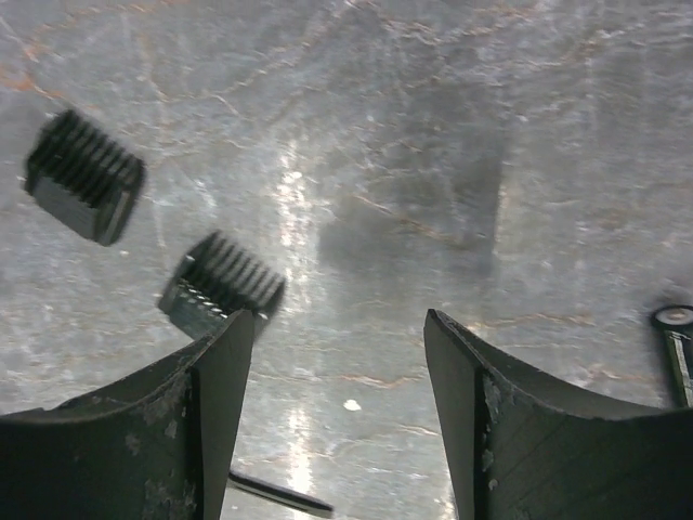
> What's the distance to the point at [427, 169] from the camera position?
approx. 168 millimetres
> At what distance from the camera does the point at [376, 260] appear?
approx. 184 millimetres
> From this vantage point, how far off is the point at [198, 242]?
approx. 199 millimetres
